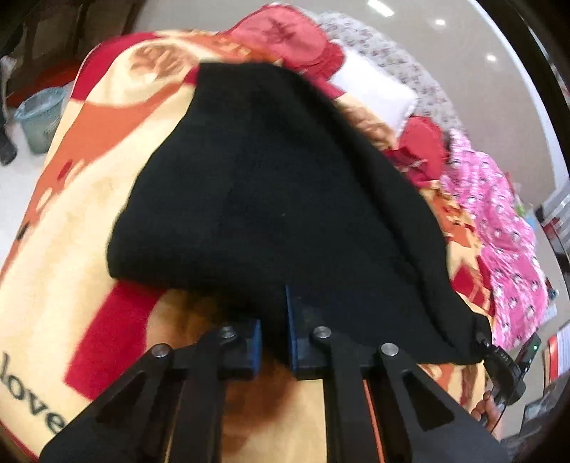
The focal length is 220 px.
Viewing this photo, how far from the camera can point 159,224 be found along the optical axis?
0.11 metres

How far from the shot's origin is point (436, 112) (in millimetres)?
638

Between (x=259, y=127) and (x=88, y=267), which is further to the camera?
(x=259, y=127)

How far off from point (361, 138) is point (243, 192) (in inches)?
5.44

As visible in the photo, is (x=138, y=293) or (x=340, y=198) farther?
(x=340, y=198)

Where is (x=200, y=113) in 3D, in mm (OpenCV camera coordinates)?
(-68, -111, 173)

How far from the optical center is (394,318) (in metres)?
0.18

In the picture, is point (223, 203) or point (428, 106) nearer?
point (223, 203)

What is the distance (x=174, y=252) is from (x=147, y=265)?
0.054 ft

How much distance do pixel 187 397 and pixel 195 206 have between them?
0.11 meters

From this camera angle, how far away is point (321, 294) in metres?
0.15

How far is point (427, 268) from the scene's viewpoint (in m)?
0.21

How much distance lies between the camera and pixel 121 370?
0.08 meters

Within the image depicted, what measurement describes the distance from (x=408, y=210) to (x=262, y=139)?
17.5cm

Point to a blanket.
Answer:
(71, 221)

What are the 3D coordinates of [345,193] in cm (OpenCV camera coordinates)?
(7.0, -3.9, 20.3)

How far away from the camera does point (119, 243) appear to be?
0.321 ft

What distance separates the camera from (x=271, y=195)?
0.17m
